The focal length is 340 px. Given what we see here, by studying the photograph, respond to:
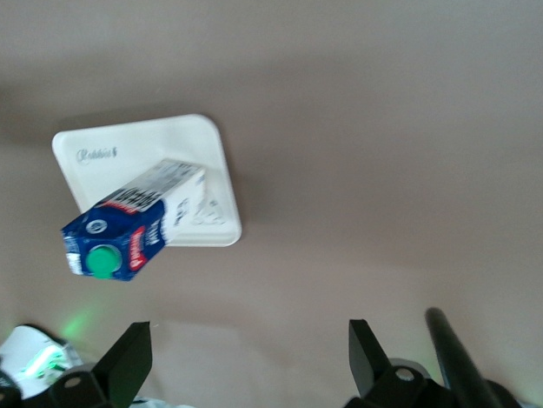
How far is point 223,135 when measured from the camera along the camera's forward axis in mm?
480

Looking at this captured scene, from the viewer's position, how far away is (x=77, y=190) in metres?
0.589

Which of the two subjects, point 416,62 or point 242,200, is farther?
point 242,200

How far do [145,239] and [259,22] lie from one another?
0.961 feet

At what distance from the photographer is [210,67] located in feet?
1.445

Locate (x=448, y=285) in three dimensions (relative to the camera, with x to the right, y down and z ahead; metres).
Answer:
(0.264, 0.122, 0.498)

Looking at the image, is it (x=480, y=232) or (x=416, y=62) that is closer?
(x=416, y=62)

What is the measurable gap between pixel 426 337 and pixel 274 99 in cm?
45.4

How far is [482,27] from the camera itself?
34.7cm

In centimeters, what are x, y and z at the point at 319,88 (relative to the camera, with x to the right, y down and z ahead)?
(6.0, -14.4, 41.7)

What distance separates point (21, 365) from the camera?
79.6cm

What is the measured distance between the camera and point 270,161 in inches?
18.89

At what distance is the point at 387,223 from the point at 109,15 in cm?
47.3

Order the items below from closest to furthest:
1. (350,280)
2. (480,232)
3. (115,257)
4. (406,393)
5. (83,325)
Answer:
(406,393) < (115,257) < (480,232) < (350,280) < (83,325)

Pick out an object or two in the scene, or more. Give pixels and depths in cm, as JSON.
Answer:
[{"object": "tray", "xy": [144, 145], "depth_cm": 51.6}, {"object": "milk", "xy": [135, 229], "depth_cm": 37.1}]

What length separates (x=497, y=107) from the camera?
0.377m

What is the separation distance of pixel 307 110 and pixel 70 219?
501 millimetres

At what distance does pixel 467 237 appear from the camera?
0.456 meters
